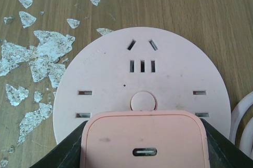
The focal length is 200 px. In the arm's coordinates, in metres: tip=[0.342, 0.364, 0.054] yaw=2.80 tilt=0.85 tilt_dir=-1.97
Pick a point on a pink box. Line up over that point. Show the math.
Pink box: at (145, 149)
Going straight down, the gripper lands at: (144, 131)
Offset right in the picture ≈ -0.002 m
Offset up in the picture ≈ -0.007 m
Picture right, in the arm's axes = (cos(yaw), sin(yaw)) = (cos(2.80), sin(2.80)) = (-0.942, 0.335)
Picture up, in the arm's axes = (-sin(yaw), cos(yaw)) = (-0.335, -0.942)
Move = offset right · picture right + offset up · picture up = -0.002 · (-0.942, 0.335) + (-0.007) · (-0.335, -0.942) = (0.004, 0.006) m
Goal = tip + move = (0.342, 0.364) + (0.004, 0.006) = (0.346, 0.370) m
Length of the move = √(0.004² + 0.006²) = 0.007 m
Lined up before the move (within 0.02 m)? 0.007 < 0.02, so yes
